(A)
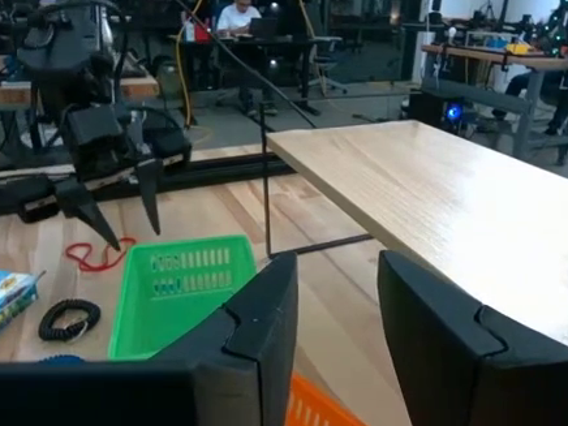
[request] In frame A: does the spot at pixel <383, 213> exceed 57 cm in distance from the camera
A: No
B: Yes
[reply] A
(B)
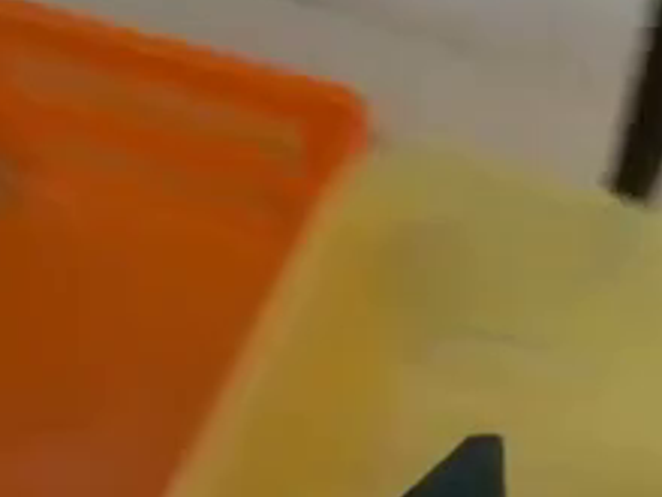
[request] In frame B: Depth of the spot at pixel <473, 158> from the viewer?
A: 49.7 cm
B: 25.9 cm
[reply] B
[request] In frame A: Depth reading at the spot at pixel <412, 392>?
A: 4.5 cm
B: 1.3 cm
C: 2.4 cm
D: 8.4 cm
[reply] D
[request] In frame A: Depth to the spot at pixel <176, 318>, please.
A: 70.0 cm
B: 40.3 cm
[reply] B
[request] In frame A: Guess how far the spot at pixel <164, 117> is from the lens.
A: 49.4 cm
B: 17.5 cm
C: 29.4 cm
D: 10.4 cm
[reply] A
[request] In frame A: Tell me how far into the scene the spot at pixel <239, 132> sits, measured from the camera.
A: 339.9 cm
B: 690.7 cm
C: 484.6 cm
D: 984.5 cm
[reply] A
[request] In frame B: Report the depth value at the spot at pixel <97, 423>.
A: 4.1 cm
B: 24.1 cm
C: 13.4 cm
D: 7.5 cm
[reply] B
